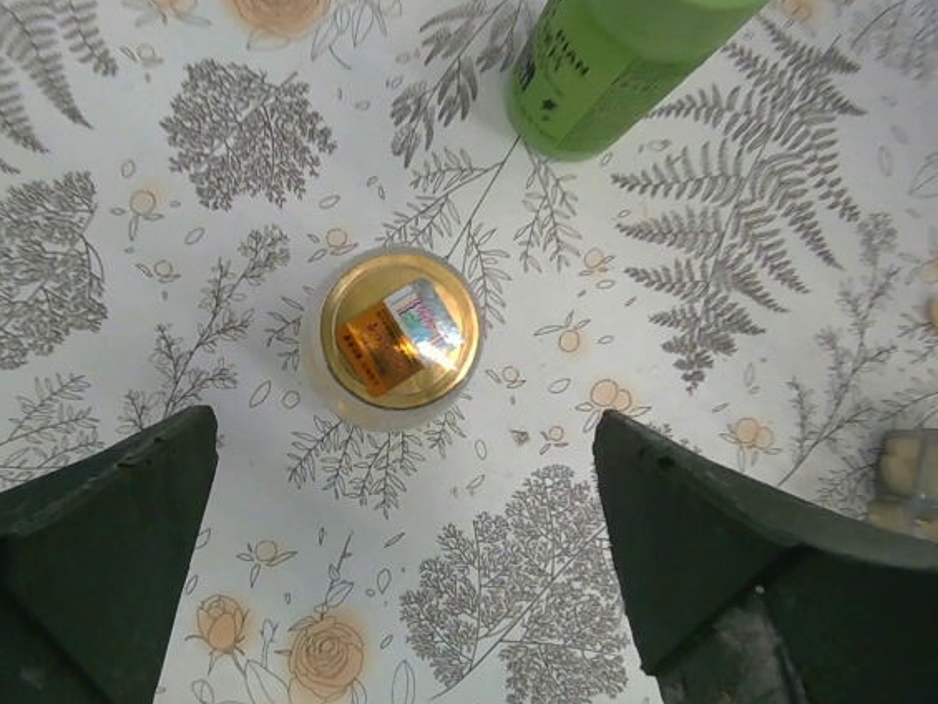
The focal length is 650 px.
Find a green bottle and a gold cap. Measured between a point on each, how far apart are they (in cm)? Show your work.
Green bottle: pixel (631, 29), depth ≈ 16.5 cm
Gold cap: pixel (394, 337), depth ≈ 14.6 cm
Gap across the image ≈ 10.0 cm
Depth gap = 16.5 - 14.6 = 1.9 cm
Total distance = sqrt(gap across the image^2 + depth gap^2) = sqrt(10.0^2 + 1.9^2) = 10.2 cm
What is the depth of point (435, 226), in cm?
24.7
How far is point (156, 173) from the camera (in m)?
0.239
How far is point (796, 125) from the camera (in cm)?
26.5
